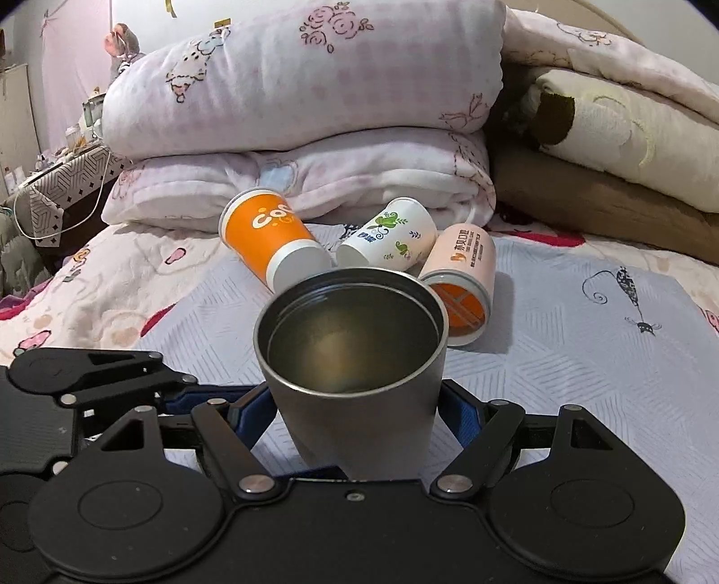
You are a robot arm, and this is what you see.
<question>Tell me the distance from the viewpoint to the grey metal cup. (Unit: centimetres)</question>
<answer>14.2</answer>
<question>Report the point-to-point distance between the bed sheet seen at (585, 359) and the point at (269, 138). (Unit: centimetres)</question>
<answer>43.0</answer>
<question>Let me know the depth of the point at (605, 134). (Unit: centimetres)</question>
<answer>31.0</answer>
<question>How do the point at (108, 367) and the point at (350, 127) compare, which is closer to the camera?</question>
<answer>point at (108, 367)</answer>
